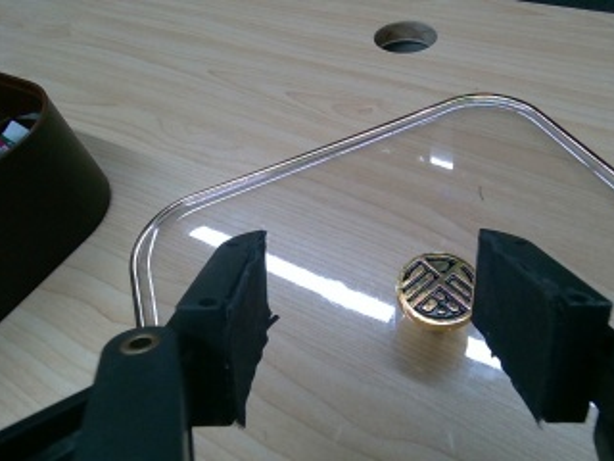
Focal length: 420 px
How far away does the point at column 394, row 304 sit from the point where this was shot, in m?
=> Close to 0.188 m.
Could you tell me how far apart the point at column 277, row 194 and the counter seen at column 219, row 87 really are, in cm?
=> Approximately 12.6 cm.
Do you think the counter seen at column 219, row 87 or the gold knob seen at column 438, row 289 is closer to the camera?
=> It looks like the gold knob is nearer.
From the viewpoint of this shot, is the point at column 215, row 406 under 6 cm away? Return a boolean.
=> False
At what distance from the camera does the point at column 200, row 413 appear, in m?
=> Maybe 0.074 m.
